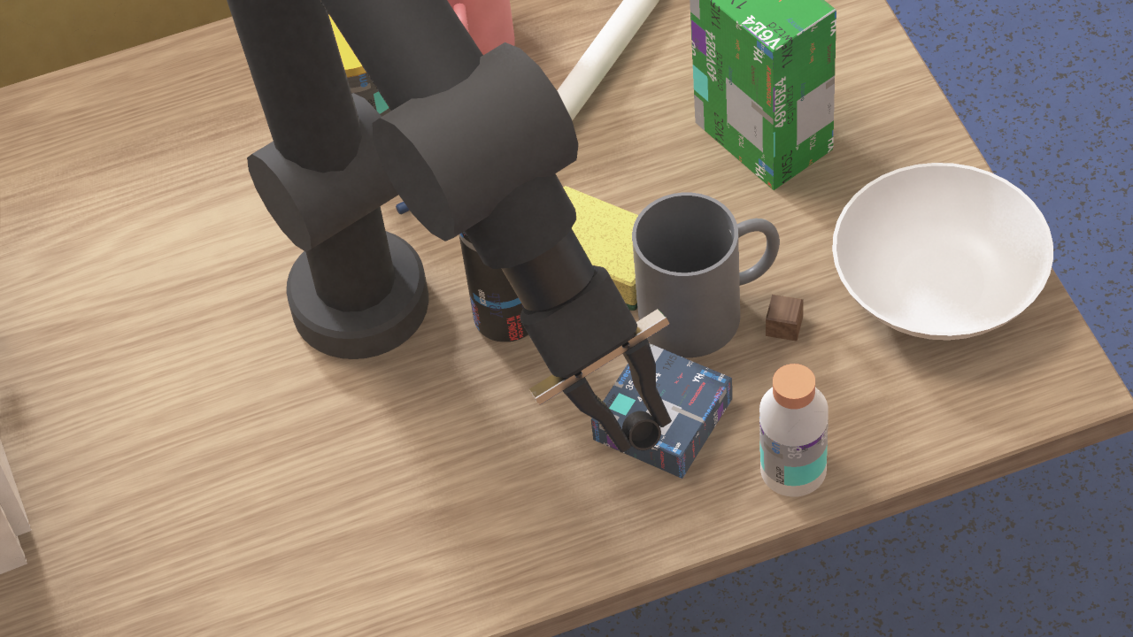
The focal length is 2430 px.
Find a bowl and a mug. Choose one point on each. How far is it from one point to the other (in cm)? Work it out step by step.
Bowl: at (943, 250), depth ≈ 190.9 cm
Mug: at (691, 248), depth ≈ 188.4 cm
Difference across the image ≈ 19.8 cm
Depth difference = 190.9 − 188.4 = 2.5 cm
Distance = √(difference across the image² + depth difference²) = √(19.8² + 2.5²) = 20.0 cm
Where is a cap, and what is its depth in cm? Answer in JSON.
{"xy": [642, 430], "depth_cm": 152.9}
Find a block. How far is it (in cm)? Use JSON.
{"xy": [784, 318], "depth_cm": 185.7}
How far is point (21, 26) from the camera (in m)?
2.221
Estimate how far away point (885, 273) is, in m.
1.899
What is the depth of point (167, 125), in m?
2.051
